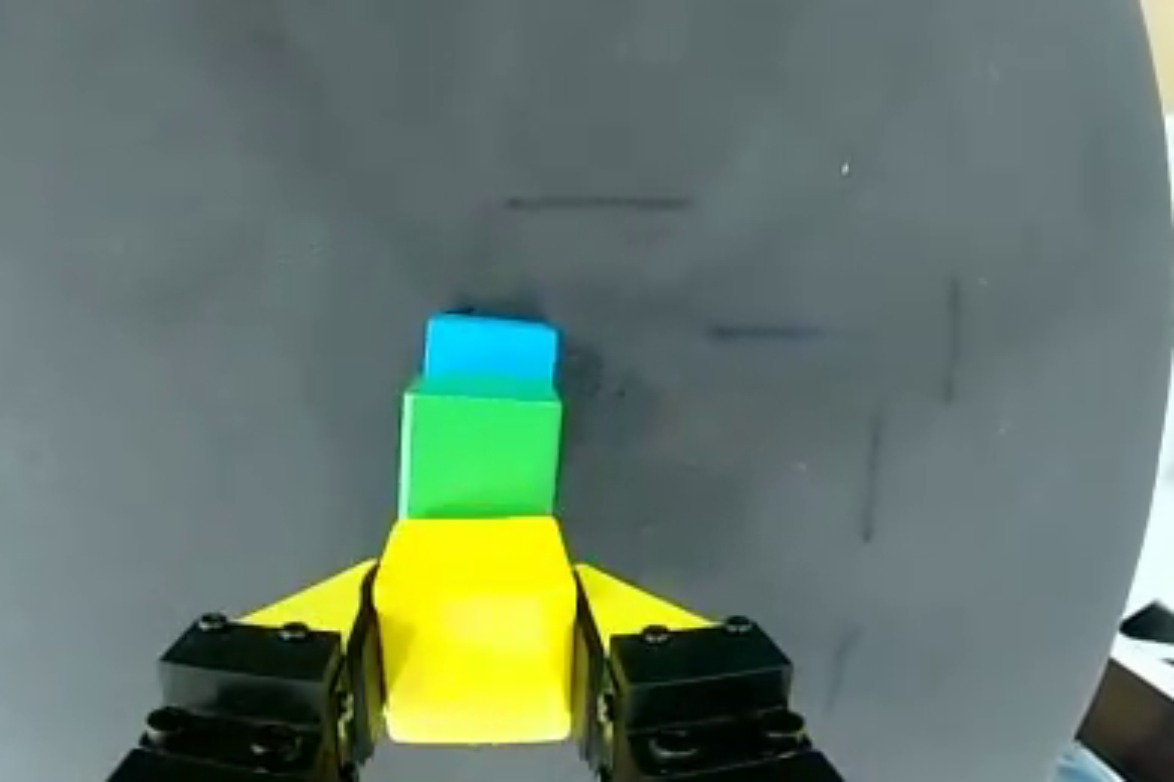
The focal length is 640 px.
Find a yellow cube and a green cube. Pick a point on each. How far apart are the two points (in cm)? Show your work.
Yellow cube: pixel (469, 590), depth ≈ 8.9 cm
Green cube: pixel (475, 436), depth ≈ 11.9 cm
Gap across the image ≈ 1.9 cm
Depth gap = 11.9 - 8.9 = 3.0 cm
Straight-line distance = √(gap across the image² + depth gap²) = √(1.9² + 3.0²) = 3.6 cm
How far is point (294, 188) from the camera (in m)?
0.170
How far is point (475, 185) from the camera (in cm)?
17.1
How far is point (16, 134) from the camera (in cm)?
16.7
